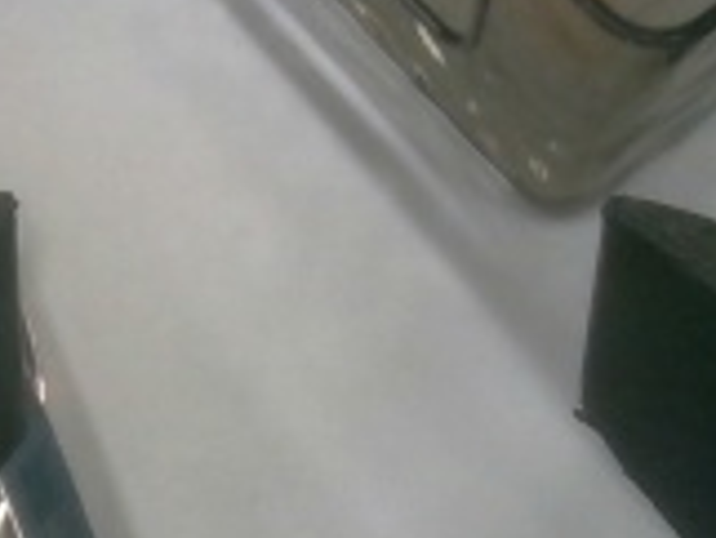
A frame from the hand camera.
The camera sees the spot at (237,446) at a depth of 20.7cm.
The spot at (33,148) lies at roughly 22.8cm from the camera.
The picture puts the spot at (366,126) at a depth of 23.2cm.
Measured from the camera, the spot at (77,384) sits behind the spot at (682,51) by 5.5cm.
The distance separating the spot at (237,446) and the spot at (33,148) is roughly 8.9cm.
